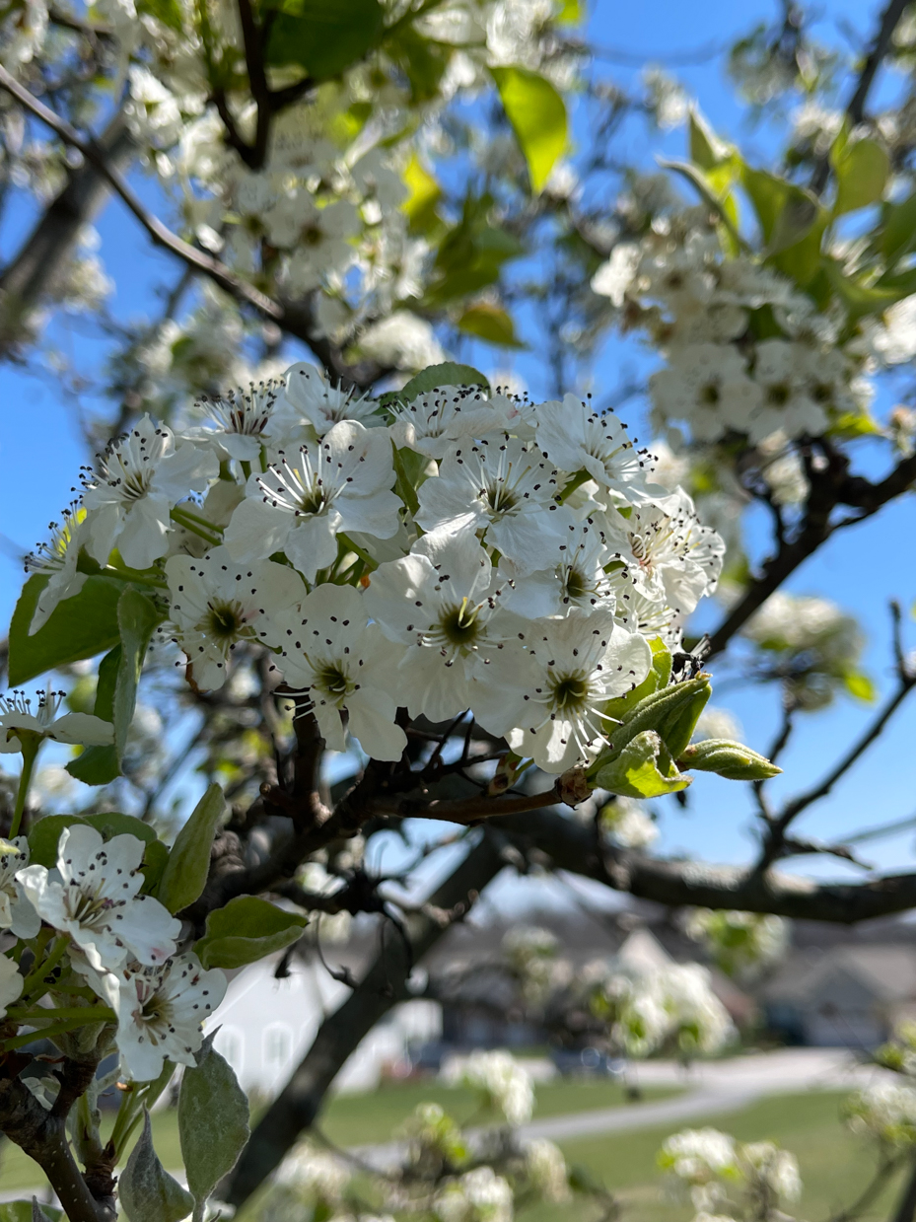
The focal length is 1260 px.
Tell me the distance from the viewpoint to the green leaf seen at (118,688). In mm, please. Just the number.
158
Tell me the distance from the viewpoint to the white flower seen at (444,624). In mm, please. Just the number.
151
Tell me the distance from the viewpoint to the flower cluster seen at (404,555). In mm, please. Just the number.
157
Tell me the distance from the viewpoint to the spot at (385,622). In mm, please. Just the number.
151
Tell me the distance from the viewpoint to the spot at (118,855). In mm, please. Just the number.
153
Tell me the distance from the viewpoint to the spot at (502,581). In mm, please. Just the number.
152
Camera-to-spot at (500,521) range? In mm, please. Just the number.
152
